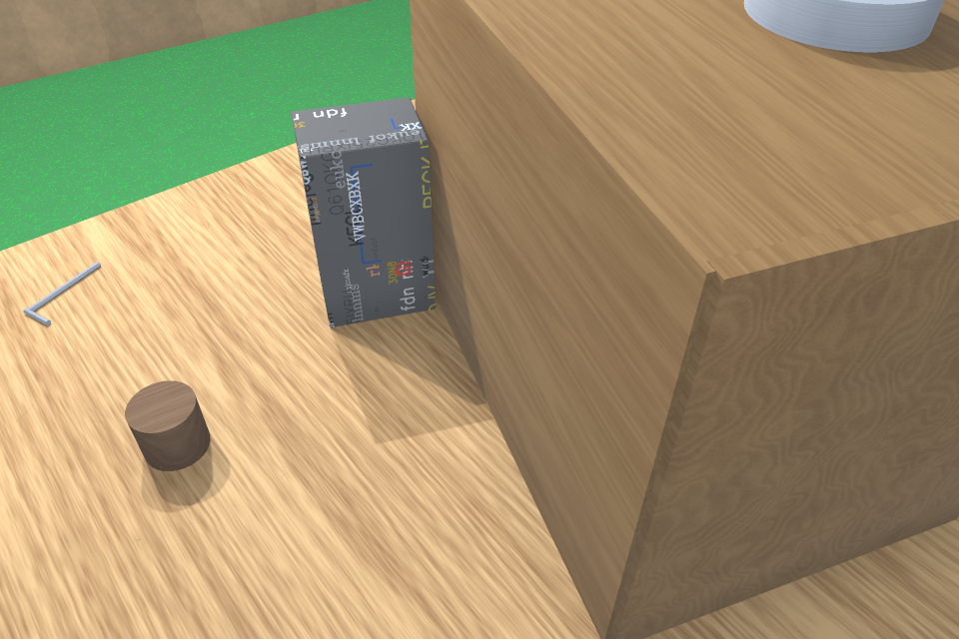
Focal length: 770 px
From this vantage point, how far off is the cylinder @ (168, 425)? (Unit: inches) Use a full sentence.
The camera's distance to the cylinder @ (168, 425) comes out to 20.8 inches.

Estimate the distance from the camera to the box @ (369, 208). (Unit: inches) Answer in a sentence.
Seen from the camera, the box @ (369, 208) lies at a depth of 23.1 inches.

Is the distance from the camera to the spot at (209, 151) smaller than the distance from the camera to the spot at (508, 475)? Answer yes or no.
no

Check whether the spot at (452, 301) lies at a greater depth than the spot at (151, 62). Answer yes or no.
no

distance from camera to the spot at (602, 199)? (Unit: inches) Answer in a sentence.
In this image, the depth of the spot at (602, 199) is roughly 12.8 inches.

Let me know the depth of the hex key @ (57, 293). (Unit: inches) Answer in a sentence.
Seen from the camera, the hex key @ (57, 293) lies at a depth of 27.0 inches.

Quick one: the spot at (334, 15) or the spot at (536, 32), which is farther out from the camera? Answer in a sentence.
As for the spot at (536, 32) and the spot at (334, 15), the farther away is the spot at (334, 15).

